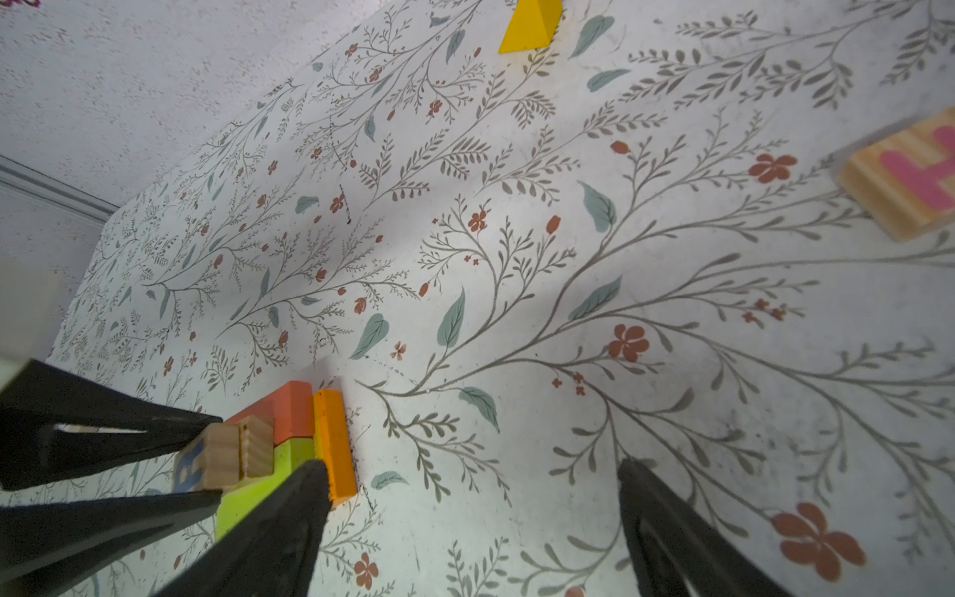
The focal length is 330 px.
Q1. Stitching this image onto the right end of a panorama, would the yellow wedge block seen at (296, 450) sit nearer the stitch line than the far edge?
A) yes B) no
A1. A

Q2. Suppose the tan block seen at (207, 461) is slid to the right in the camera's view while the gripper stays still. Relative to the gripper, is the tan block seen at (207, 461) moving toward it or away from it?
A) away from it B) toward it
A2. B

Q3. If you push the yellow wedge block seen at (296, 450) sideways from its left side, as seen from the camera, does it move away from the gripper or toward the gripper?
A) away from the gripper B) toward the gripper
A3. B

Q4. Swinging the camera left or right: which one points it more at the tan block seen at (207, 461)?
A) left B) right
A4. A

